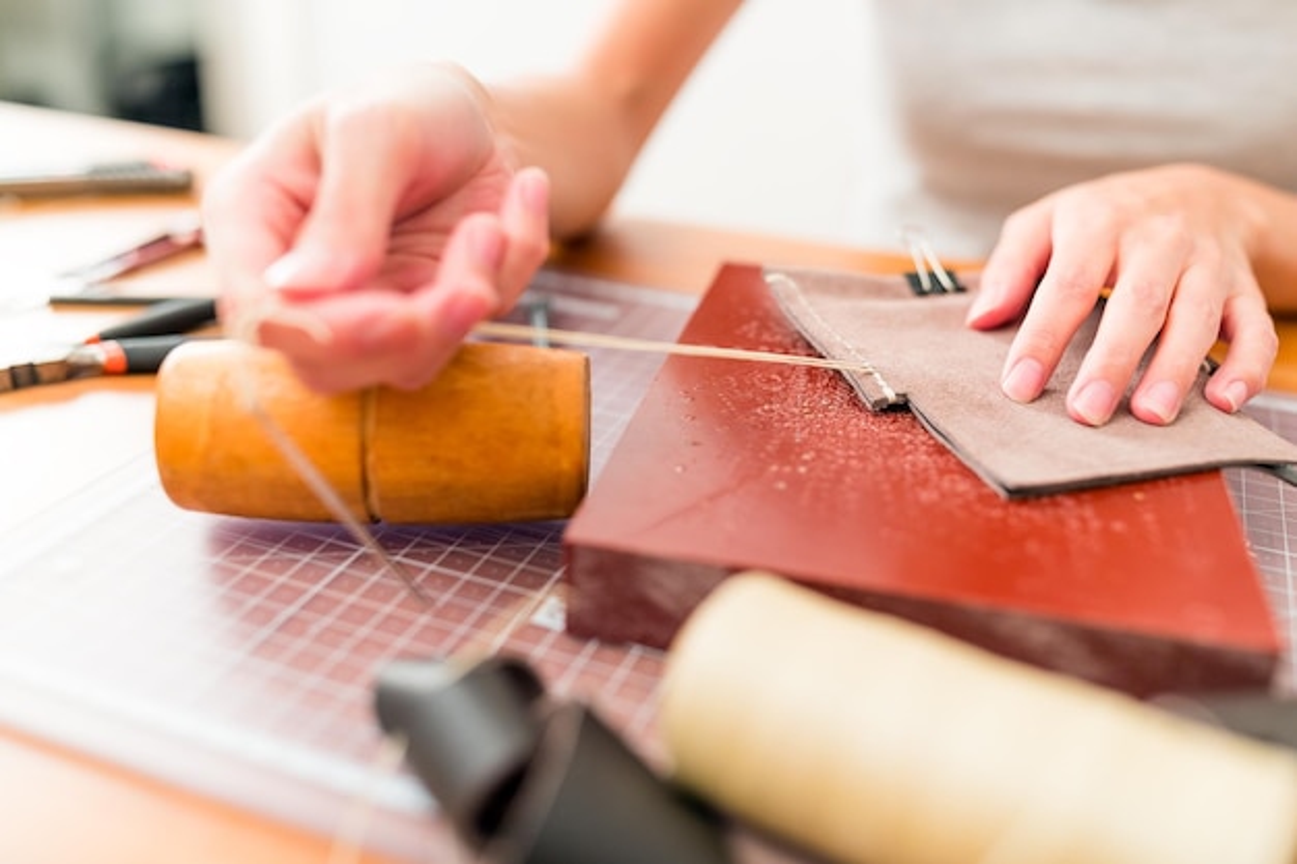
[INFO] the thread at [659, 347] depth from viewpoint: 54 cm
